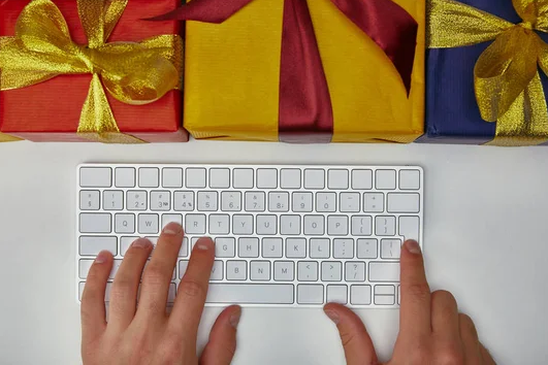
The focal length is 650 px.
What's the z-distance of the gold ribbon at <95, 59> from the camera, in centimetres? approximately 46.7 centimetres
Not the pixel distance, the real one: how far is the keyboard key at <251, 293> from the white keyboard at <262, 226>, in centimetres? approximately 5.6 centimetres
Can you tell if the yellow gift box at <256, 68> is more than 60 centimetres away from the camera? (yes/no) no
